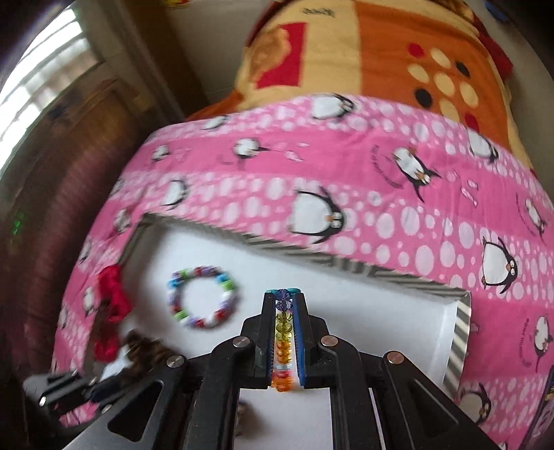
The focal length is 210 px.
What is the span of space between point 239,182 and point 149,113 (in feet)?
1.638

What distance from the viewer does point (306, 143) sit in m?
0.214

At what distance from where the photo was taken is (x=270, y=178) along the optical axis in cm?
21.4

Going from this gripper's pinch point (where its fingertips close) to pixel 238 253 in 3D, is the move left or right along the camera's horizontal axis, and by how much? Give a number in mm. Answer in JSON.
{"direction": "left", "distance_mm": 39}

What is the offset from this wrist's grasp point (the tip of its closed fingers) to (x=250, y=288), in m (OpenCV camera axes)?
(-0.025, 0.001, 0.050)

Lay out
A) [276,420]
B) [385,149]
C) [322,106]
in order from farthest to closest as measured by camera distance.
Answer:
1. [322,106]
2. [385,149]
3. [276,420]

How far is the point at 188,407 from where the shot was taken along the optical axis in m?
0.055

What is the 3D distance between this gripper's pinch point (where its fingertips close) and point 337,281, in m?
0.057

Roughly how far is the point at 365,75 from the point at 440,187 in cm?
17.8

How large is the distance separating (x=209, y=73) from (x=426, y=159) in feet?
2.104

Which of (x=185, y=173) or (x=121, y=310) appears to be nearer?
(x=121, y=310)

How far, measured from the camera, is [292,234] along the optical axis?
0.193 metres

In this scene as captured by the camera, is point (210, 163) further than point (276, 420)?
Yes

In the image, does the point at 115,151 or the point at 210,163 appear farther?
the point at 115,151

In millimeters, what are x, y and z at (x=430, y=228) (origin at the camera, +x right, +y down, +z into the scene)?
(133, -15, 153)

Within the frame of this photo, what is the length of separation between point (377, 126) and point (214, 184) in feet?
0.652

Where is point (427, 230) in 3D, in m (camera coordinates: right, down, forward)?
(0.129, -0.013, 0.154)

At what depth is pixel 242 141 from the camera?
10.01 inches

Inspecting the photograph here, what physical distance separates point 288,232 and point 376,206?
84 mm

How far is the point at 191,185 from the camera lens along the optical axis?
0.254 m

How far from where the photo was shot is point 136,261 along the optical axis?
0.706 feet

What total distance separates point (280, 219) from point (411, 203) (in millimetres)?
125

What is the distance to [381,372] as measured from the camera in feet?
0.208

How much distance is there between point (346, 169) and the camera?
0.190 meters

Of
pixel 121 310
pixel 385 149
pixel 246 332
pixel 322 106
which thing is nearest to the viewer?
pixel 246 332

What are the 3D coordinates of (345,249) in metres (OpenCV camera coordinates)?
(0.057, 0.004, 0.176)

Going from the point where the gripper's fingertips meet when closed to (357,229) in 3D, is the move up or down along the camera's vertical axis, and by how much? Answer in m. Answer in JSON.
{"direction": "up", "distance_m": 0.050}
